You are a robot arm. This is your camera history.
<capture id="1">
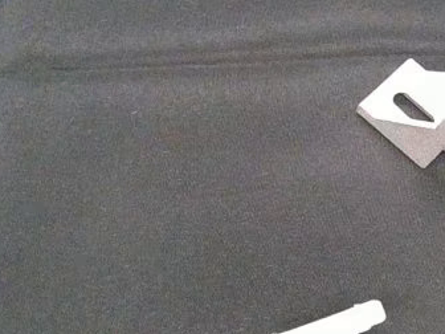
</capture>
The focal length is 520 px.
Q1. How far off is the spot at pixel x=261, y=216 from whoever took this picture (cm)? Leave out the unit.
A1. 21.2

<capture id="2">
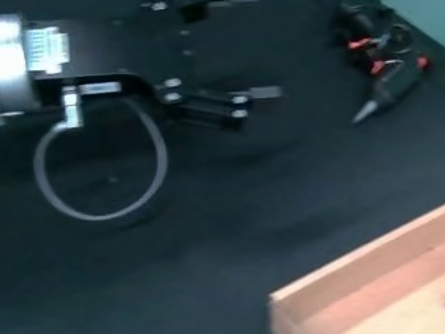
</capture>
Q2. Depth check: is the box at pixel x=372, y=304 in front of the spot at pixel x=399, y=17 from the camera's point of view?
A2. Yes.

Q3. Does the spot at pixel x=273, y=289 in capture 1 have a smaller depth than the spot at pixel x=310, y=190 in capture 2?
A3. Yes.

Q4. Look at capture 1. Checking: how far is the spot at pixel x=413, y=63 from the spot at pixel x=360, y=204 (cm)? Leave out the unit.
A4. 7.2

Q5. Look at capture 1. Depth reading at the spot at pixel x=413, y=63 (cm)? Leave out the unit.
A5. 23.5

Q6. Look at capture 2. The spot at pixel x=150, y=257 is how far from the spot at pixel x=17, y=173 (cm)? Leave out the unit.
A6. 14.0

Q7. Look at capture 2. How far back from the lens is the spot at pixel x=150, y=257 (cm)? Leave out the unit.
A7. 36.2

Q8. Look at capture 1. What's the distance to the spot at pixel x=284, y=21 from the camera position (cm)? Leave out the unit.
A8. 24.8

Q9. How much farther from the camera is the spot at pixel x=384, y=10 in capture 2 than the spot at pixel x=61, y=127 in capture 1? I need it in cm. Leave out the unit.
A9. 26.3

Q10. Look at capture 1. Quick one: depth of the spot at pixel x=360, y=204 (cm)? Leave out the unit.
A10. 21.4

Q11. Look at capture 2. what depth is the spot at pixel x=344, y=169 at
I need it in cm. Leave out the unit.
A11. 41.6

